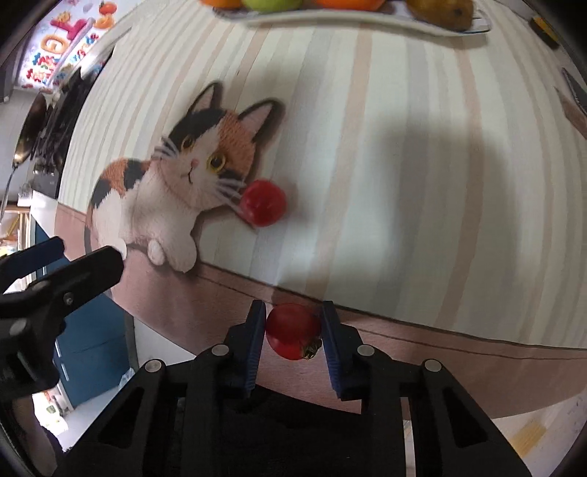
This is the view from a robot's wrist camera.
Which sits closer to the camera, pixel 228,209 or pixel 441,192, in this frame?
pixel 441,192
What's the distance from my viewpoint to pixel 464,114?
10.0 centimetres
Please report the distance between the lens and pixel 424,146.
11.1 centimetres
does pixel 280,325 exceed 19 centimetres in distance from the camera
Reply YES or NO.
NO
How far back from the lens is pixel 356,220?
12.5 centimetres
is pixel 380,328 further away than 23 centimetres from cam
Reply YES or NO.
NO
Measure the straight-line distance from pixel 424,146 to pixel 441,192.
3.0 centimetres
